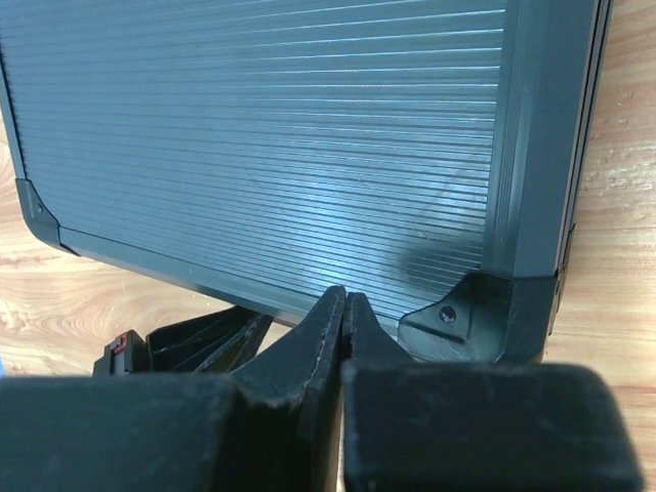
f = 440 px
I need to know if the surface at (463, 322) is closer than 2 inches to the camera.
no

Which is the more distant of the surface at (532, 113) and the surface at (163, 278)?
the surface at (163, 278)

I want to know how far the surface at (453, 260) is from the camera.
5.7 inches

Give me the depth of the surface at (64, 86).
9.6 inches

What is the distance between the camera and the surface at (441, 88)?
5.2 inches

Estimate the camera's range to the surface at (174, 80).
7.8 inches

